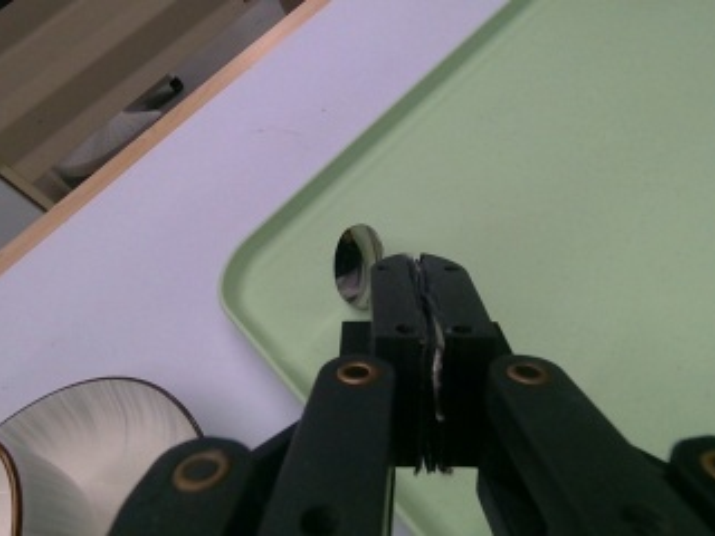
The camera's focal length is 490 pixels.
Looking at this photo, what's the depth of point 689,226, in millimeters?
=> 180 millimeters or so.
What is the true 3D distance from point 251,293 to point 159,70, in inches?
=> It comes to 51.2 inches.
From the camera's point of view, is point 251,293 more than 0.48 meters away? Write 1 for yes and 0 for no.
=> 0
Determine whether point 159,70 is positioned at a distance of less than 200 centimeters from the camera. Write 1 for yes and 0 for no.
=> 1
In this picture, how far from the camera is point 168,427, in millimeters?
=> Close to 195 millimeters.
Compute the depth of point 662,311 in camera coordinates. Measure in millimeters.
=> Close to 166 millimeters.
